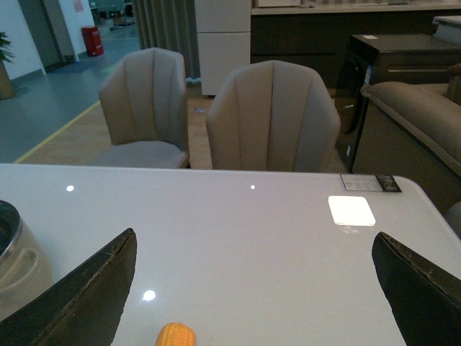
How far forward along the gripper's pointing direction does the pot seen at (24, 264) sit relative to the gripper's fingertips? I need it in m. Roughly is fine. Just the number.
0.20
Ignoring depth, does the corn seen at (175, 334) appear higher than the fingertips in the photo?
no
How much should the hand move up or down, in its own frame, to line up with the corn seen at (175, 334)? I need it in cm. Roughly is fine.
down: 28
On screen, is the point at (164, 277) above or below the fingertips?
below
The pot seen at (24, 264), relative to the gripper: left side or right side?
left
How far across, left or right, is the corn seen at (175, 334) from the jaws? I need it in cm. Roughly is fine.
left: 8
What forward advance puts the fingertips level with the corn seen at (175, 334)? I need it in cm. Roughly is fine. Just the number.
14
